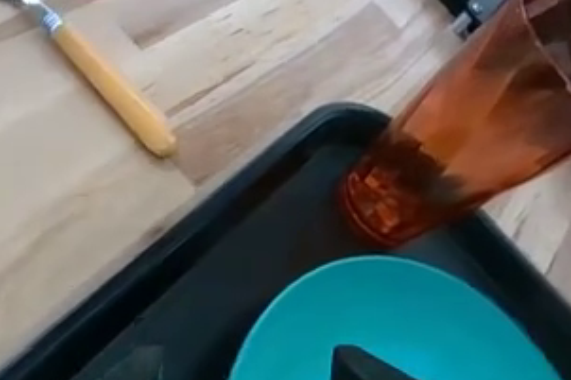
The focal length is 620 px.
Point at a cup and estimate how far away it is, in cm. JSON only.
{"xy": [541, 93], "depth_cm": 27.8}
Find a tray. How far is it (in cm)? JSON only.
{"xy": [180, 305], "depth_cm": 32.0}
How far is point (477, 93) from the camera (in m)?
0.303
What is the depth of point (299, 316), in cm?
32.3
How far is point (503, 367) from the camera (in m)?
0.377
